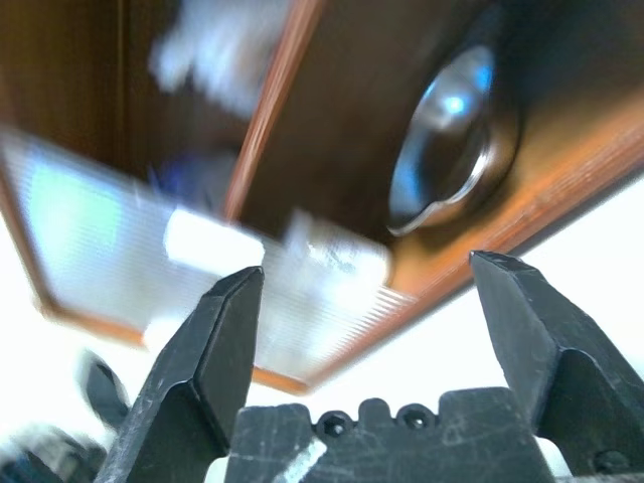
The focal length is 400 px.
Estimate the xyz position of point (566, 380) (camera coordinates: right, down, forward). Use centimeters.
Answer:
(4.4, 2.5, 6.8)

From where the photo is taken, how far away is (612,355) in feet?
0.212

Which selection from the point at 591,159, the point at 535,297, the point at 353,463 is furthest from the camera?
the point at 591,159

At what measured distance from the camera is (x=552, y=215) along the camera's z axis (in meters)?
0.192

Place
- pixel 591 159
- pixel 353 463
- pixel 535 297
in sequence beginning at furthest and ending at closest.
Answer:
pixel 591 159, pixel 535 297, pixel 353 463

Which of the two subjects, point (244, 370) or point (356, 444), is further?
point (244, 370)

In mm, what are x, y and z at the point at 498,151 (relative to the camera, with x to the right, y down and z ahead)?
(117, -59, 250)

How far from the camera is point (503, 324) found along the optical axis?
91 millimetres

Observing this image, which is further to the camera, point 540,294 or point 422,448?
point 540,294

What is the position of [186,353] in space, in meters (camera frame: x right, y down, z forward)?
(-0.024, 0.021, 0.072)

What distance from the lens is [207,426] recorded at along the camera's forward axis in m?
0.072

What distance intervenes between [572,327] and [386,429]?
39 millimetres

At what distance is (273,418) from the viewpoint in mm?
63

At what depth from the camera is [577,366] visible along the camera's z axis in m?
0.066

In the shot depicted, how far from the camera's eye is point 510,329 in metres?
0.087

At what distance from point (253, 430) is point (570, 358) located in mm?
55

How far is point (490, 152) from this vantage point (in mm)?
253

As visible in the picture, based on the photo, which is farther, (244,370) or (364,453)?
(244,370)

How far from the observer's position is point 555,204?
188 millimetres

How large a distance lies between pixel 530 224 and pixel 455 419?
171 millimetres

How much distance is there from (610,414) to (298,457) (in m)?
0.049

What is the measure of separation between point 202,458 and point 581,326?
74 millimetres
